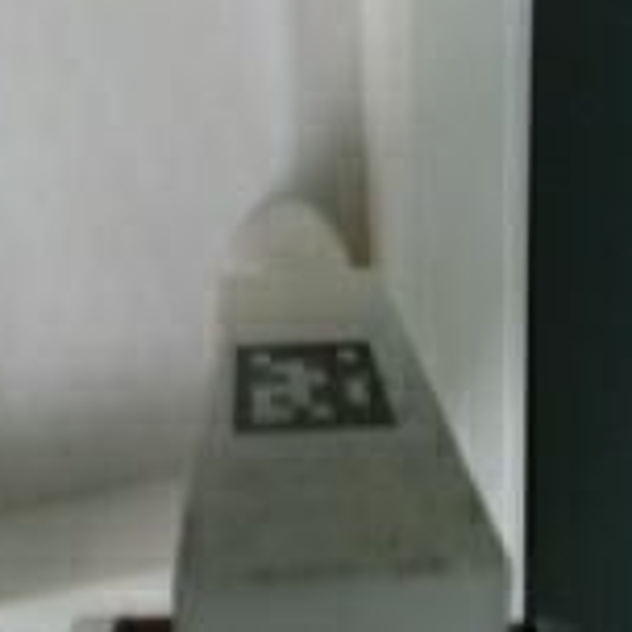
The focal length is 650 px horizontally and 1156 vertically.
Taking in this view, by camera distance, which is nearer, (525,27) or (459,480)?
(459,480)

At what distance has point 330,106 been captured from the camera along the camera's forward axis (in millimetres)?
149

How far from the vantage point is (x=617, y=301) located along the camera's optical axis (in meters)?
0.17

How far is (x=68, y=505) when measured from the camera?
0.16m

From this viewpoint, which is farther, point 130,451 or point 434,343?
point 130,451

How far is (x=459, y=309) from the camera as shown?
13.2cm

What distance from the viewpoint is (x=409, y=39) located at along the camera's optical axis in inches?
4.82

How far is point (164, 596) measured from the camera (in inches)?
5.39

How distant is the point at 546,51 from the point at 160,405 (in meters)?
0.10

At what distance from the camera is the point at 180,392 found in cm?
15.7

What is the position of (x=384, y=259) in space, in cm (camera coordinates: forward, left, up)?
(12.9, -1.3, 0.6)

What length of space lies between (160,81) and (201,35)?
1.1cm

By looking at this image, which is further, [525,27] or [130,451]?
[130,451]

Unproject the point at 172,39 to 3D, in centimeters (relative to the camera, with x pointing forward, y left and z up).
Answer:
(14.3, 3.1, 3.4)

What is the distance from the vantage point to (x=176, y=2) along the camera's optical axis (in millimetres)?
142

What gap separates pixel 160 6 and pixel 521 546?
10.1cm

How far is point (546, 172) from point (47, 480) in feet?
0.41

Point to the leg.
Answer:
[322, 484]
